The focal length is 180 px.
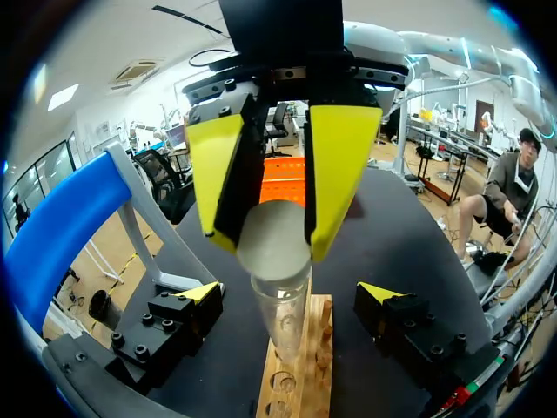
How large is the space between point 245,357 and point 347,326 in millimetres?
148

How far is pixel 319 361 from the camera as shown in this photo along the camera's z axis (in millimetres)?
173

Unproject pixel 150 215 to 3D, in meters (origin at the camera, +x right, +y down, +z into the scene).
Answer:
(-0.165, -0.003, 0.179)

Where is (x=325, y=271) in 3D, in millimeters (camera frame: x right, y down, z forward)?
(67, 92, 305)

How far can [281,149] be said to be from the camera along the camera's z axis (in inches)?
137.92

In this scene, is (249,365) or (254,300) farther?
(254,300)

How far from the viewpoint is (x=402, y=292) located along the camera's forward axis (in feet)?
0.800

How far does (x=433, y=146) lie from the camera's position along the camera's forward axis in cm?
312.1

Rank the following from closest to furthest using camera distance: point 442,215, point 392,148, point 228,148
point 228,148 < point 442,215 < point 392,148

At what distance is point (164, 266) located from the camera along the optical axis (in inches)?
13.13

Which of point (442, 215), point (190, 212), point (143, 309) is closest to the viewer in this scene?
point (143, 309)

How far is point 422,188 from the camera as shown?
1820 millimetres

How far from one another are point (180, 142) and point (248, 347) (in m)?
2.186

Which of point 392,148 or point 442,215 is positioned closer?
point 442,215

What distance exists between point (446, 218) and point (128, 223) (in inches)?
91.17

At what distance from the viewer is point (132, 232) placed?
0.211m

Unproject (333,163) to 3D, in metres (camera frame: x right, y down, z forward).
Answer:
(0.018, -0.021, 0.067)

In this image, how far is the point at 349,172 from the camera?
0.217 ft

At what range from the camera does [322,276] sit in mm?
297

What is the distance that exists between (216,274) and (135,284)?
5.093 feet

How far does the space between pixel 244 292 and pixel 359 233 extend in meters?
0.255

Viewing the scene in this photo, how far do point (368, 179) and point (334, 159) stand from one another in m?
0.563

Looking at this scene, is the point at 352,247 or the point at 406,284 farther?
the point at 352,247
